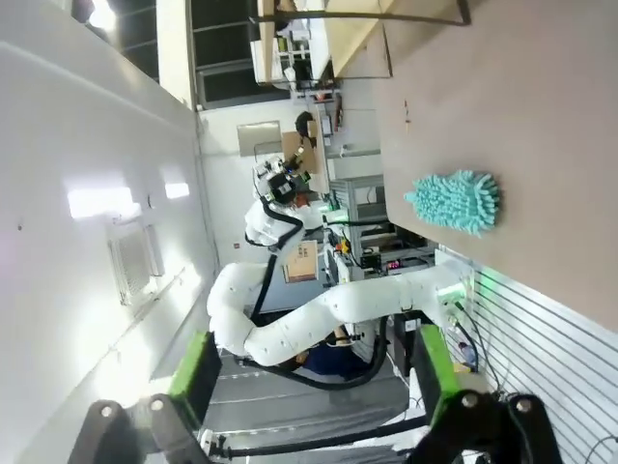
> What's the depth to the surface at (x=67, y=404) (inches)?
53.1
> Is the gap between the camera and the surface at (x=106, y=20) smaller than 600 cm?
yes
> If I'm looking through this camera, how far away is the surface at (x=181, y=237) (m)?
3.632
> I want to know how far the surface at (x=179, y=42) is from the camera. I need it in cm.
409.7
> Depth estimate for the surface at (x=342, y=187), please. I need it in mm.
2570
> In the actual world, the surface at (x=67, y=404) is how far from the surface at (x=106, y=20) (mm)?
4164
